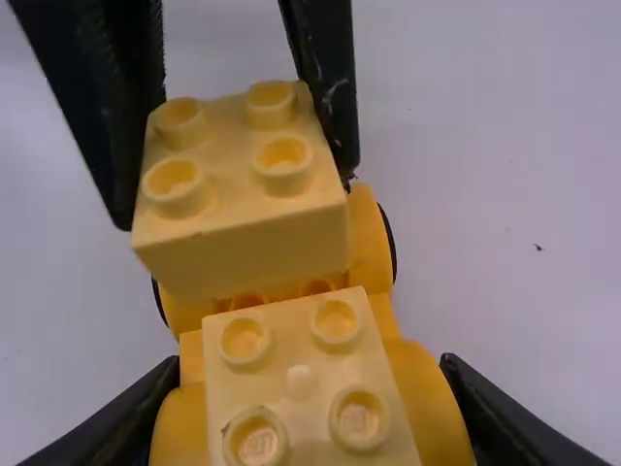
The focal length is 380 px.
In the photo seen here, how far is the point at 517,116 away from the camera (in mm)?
168

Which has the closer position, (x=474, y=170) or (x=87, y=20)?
(x=87, y=20)

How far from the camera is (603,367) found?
3.97 inches

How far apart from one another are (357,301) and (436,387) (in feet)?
0.070

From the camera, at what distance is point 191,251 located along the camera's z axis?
0.061m

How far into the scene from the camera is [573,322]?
0.356 ft

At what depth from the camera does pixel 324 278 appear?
84 mm

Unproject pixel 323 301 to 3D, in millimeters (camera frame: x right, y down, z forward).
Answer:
(2, 12, 72)

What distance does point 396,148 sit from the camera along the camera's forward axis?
0.516ft

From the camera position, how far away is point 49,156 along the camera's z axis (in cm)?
16.2

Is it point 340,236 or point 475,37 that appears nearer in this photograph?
point 340,236

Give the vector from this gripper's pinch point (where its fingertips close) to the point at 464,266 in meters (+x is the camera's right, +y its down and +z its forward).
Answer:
(0.048, -0.026, 0.027)

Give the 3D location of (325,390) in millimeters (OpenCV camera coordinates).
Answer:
(2, 25, 63)

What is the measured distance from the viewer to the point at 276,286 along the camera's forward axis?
78mm

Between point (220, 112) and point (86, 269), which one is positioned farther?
point (86, 269)

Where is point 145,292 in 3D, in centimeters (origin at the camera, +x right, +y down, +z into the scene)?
(-5.3, 1.7, 12.0)

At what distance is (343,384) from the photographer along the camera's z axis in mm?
63

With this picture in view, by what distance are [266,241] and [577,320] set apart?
99 mm

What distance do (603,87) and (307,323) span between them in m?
0.196

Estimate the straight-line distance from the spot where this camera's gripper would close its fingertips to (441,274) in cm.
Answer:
5.3

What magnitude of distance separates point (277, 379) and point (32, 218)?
128 millimetres

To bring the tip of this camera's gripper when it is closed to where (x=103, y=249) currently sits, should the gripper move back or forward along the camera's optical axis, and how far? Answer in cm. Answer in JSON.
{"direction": "forward", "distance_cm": 3.6}

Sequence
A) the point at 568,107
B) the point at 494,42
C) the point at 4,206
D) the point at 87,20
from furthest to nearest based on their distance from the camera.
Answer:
the point at 494,42 → the point at 568,107 → the point at 4,206 → the point at 87,20

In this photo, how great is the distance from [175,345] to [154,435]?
1.67 inches

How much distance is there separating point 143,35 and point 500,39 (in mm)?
204

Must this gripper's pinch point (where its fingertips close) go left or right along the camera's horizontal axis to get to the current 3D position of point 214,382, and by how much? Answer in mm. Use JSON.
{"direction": "left", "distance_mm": 17}

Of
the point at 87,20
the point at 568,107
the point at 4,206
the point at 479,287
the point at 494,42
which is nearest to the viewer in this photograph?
the point at 87,20
